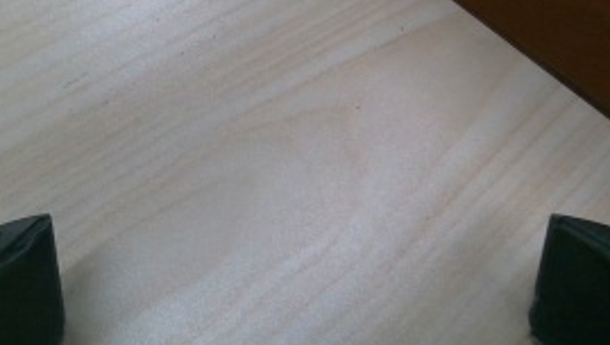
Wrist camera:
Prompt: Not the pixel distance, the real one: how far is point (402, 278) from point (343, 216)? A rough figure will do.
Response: They're about 0.02 m apart.

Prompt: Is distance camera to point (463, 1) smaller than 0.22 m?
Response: yes

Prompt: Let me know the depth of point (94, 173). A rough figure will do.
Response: Point (94, 173) sits about 0.11 m away.

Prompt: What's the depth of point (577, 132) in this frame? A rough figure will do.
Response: The depth is 0.13 m.

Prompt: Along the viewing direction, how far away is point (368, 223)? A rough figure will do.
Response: It's about 0.11 m away.

